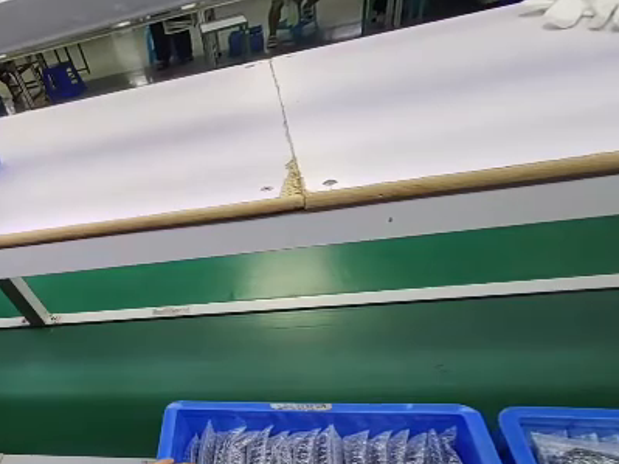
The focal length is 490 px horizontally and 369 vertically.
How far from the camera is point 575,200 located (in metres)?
0.40

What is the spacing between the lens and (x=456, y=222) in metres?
0.37

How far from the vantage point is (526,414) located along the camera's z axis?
0.63m

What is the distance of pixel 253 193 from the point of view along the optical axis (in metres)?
0.35

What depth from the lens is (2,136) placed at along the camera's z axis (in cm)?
50.6

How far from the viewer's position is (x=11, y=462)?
64.3cm
